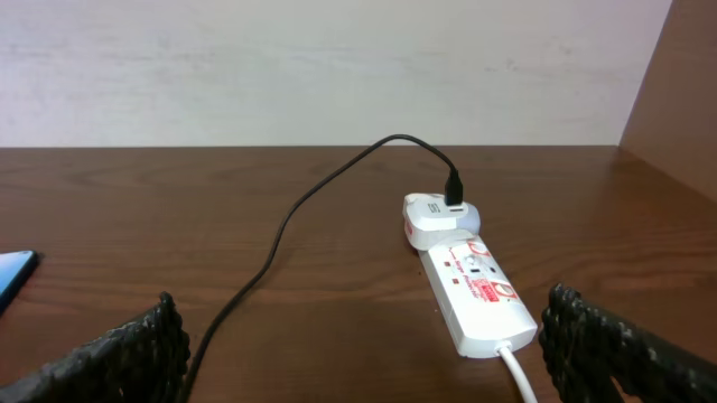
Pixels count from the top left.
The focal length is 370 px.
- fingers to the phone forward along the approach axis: 20.9 cm
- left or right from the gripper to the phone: left
